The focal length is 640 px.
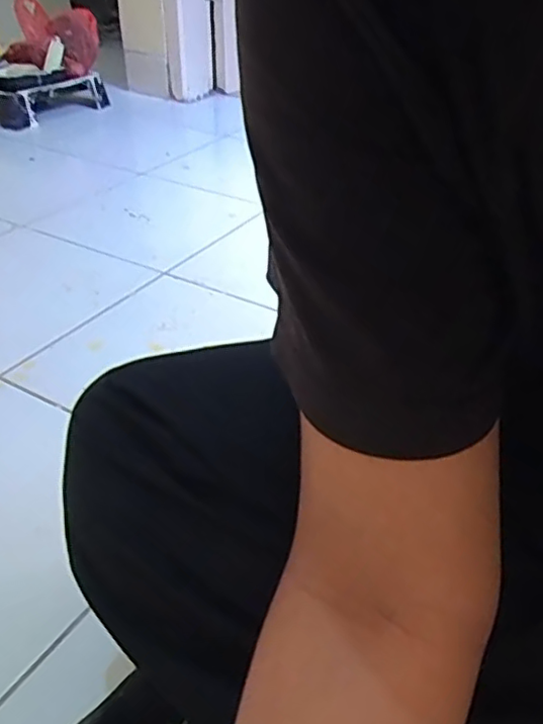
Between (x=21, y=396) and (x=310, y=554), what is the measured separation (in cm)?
53.7

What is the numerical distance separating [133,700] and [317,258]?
0.293 meters

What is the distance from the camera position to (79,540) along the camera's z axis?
1.170 ft

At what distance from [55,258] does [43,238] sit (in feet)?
0.126

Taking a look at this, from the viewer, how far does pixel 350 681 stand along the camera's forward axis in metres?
0.245

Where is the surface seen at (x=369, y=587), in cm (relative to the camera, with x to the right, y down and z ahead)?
(3.9, 8.9, 25.2)

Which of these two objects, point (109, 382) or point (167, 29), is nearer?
point (109, 382)

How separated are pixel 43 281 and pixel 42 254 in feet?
0.146

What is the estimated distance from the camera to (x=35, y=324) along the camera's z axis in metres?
1.074

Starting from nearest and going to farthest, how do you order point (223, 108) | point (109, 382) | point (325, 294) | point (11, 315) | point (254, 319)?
point (325, 294), point (109, 382), point (254, 319), point (11, 315), point (223, 108)

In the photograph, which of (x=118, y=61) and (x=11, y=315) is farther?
(x=118, y=61)

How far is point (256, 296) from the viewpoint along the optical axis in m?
1.015

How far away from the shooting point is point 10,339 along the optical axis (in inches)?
41.09

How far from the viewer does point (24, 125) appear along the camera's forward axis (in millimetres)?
1384

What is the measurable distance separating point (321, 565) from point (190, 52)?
1512 millimetres

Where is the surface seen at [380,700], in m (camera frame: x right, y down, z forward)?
(0.041, 0.128, 0.241)

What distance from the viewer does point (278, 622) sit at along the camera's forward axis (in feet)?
0.902

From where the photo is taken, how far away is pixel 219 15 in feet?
5.090

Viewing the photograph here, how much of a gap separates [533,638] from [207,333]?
616 millimetres

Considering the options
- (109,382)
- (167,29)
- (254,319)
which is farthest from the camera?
(167,29)

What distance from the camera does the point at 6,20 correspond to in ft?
4.519

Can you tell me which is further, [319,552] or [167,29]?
[167,29]

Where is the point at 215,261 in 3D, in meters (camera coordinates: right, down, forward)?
(-0.086, -0.155, 1.001)
